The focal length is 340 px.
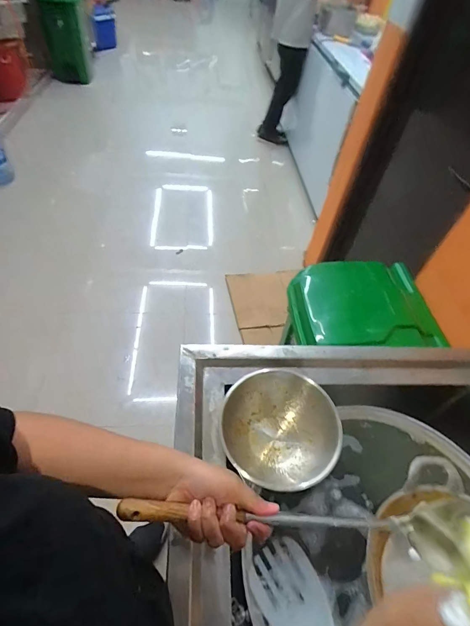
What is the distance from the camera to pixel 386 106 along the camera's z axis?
1215 millimetres

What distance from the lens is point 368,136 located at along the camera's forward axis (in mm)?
1329

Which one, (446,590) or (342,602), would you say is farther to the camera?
(342,602)

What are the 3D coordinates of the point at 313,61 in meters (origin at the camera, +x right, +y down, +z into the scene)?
(0.516, -1.660, 2.211)

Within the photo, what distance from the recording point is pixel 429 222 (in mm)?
1558

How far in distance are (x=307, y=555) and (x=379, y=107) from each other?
4.679ft

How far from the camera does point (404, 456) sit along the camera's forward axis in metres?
0.621

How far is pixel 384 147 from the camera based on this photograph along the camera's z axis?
1337mm

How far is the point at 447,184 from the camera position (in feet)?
4.754

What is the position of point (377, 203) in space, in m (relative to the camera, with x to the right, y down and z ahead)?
(0.675, -0.521, 1.591)

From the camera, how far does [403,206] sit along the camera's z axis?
1564 millimetres

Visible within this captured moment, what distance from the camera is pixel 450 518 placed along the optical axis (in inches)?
14.93

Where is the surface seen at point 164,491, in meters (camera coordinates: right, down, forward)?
(-0.077, 0.194, 0.365)

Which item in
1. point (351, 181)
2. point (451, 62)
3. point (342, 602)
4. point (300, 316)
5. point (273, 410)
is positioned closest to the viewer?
point (342, 602)

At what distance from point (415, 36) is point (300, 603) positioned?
1503mm

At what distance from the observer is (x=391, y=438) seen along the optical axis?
2.092 ft

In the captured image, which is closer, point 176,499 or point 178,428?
point 176,499

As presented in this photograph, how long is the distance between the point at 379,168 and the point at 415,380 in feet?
3.588

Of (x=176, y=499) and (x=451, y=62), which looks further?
(x=451, y=62)

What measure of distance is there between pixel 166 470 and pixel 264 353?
0.319 metres

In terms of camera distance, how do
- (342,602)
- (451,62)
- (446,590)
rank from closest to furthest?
1. (446,590)
2. (342,602)
3. (451,62)

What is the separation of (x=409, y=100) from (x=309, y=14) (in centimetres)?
151.3

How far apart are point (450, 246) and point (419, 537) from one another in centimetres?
74.7
